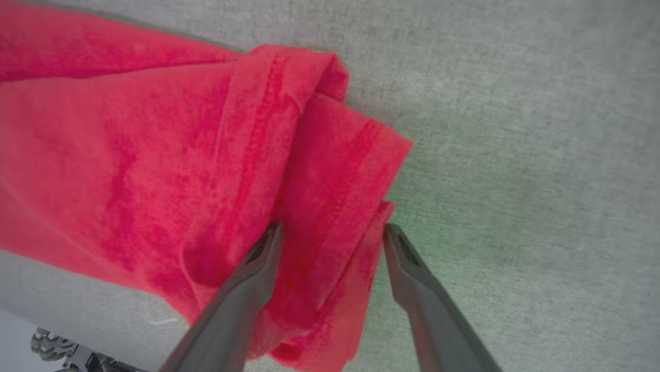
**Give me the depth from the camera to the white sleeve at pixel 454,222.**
I'd need a view that shows the white sleeve, and this one doesn't.

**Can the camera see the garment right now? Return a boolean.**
True

